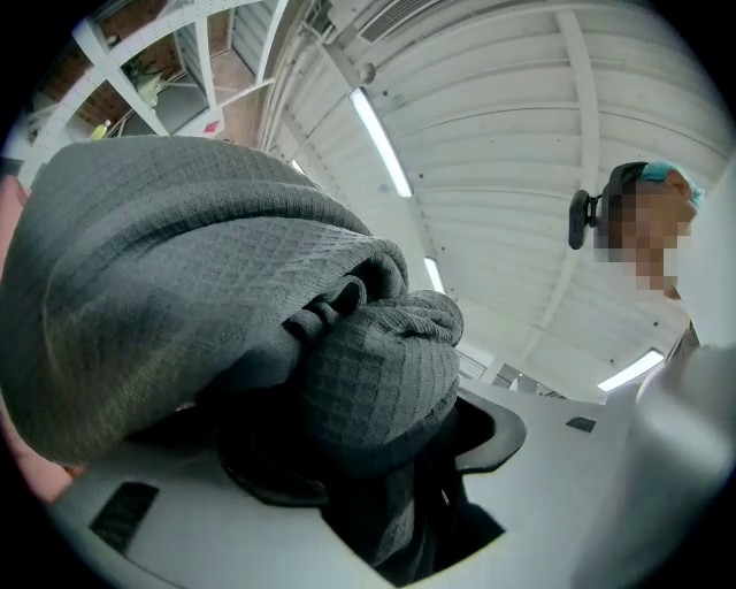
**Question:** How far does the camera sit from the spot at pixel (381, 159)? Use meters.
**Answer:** 1.78 metres

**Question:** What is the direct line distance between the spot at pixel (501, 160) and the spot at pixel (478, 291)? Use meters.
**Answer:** 1.83 metres

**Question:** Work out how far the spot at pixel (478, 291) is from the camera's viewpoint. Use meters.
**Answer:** 2.35 metres

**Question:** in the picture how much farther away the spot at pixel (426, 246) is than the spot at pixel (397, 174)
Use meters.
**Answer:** 0.95 metres

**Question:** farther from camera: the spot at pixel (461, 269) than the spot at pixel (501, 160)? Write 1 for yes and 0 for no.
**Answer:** 1

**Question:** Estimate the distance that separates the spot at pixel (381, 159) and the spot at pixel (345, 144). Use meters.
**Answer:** 0.61 metres

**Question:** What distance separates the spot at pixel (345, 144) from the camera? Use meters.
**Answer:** 1.89 metres

